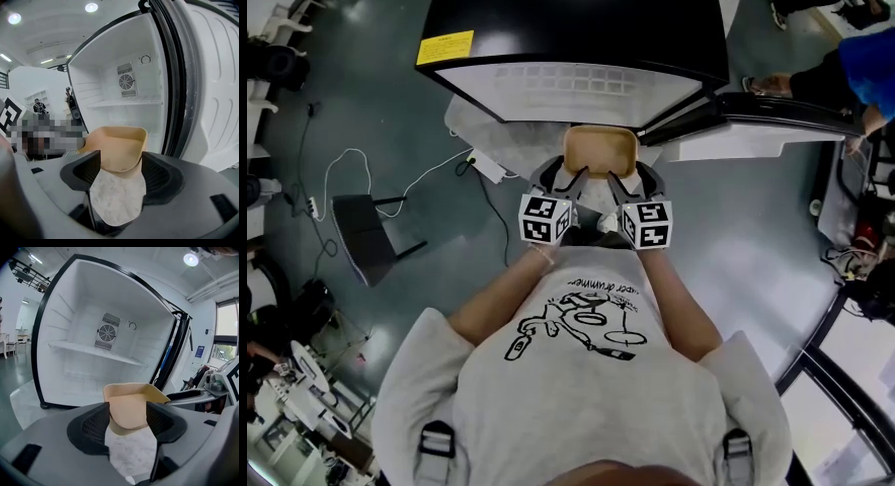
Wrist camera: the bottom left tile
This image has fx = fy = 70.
### If you stretched a string from the spot at column 108, row 364 straight to the round fan vent at column 107, row 332, how long would it be?
A: 96 mm
B: 555 mm
C: 309 mm
D: 172 mm
D

### Please determine how far apart the spot at column 158, row 328 and the spot at column 162, row 319 are.
A: 43 mm
B: 203 mm
C: 94 mm
A

### What's the distance from my viewpoint to the round fan vent at column 107, row 332?
A: 189 mm
B: 332 mm
B

### What distance is the spot at column 167, row 329 from the camera at?
A: 218 mm
B: 137 mm
A

### Depth of the spot at column 116, row 373 from the viewer?
A: 271 mm
B: 442 mm
C: 1177 mm
D: 721 mm
B

